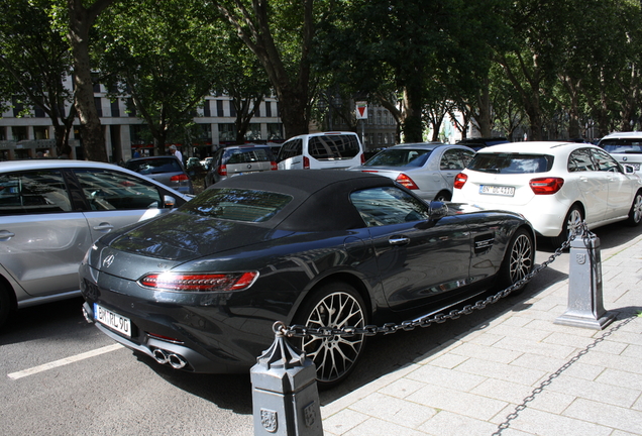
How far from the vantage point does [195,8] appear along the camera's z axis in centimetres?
2248

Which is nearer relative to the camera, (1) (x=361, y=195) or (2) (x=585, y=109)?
(1) (x=361, y=195)

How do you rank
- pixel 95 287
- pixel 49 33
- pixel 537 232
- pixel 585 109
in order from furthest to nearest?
pixel 585 109 > pixel 49 33 > pixel 537 232 > pixel 95 287

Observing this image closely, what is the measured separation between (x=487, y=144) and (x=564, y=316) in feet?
66.5

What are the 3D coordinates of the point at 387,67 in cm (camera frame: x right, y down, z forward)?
(268, -612, 2253)

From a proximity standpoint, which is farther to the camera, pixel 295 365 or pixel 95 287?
pixel 95 287

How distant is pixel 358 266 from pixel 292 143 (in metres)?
12.6

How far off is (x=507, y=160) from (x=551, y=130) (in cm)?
7495

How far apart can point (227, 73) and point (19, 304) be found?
32.3 m

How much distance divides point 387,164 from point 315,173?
24.0 ft

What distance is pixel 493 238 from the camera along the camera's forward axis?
5.37 metres

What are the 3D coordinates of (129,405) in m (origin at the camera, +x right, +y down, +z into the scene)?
(-1.25, 1.22, 3.62)

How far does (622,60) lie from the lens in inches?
1387

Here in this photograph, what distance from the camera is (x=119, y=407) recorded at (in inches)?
142

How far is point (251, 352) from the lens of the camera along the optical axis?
3350 millimetres

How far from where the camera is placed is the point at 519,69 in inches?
1809

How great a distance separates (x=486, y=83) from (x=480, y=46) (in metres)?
14.1

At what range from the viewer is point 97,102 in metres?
63.3

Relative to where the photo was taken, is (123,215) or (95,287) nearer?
(95,287)

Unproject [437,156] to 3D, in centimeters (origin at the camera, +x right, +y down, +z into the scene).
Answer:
(243, -127, 1155)

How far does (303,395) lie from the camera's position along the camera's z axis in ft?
7.11

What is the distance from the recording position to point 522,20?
30.0 metres

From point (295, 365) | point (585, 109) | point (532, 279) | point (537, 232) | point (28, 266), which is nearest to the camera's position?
point (295, 365)
